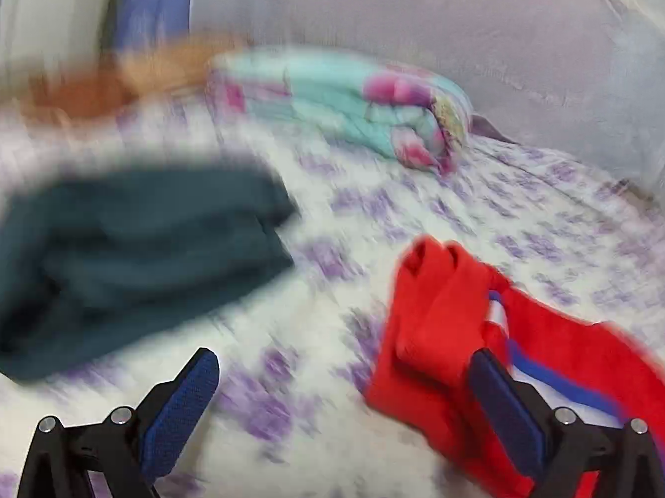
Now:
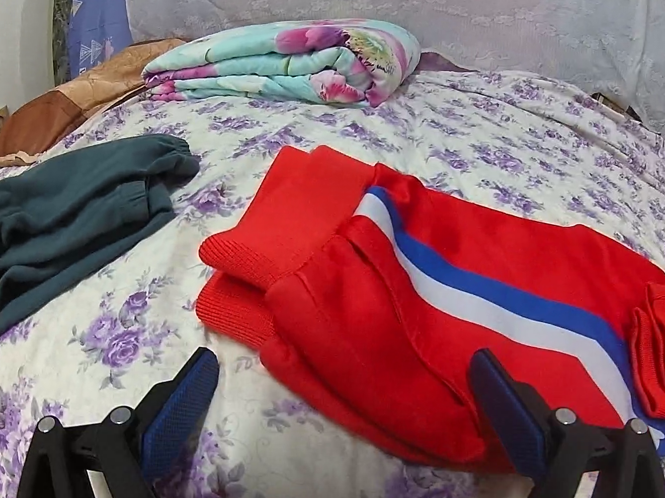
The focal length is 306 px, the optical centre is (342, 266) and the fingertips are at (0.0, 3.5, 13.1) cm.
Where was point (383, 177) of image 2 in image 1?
[498, 282]
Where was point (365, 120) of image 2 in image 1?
[444, 194]
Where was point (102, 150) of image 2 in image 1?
[202, 169]
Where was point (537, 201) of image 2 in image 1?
[576, 294]
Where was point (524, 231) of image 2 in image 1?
[570, 327]
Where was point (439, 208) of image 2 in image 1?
[520, 307]
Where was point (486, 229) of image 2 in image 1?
[548, 326]
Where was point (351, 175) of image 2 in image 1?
[481, 281]
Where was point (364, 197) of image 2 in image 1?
[492, 303]
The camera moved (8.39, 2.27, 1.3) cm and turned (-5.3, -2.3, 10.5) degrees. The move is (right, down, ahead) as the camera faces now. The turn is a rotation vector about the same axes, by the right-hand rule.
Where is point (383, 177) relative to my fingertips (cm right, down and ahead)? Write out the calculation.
Match in image 1: (498, 282)
Lens distortion: too large to triangulate
Depth ≈ 16.2 cm
Right of the camera ≈ 2.2 cm
Down from the camera ≈ -4.9 cm
From the fingertips = (right, down, depth) - fingertips = (2.2, -4.9, 16.2) - (0.0, 3.5, 13.1) = (2.2, -8.4, 3.1) cm
If I closed now, would that point be between the fingertips? no
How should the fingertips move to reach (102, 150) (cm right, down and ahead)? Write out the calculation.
Match in image 1: (202, 169)
Lens distortion: too large to triangulate
Depth ≈ 17.0 cm
Right of the camera ≈ -18.8 cm
Down from the camera ≈ -9.1 cm
From the fingertips = (right, down, depth) - fingertips = (-18.8, -9.1, 17.0) - (0.0, 3.5, 13.1) = (-18.8, -12.6, 3.9) cm
If I closed now, would that point be between the fingertips? no
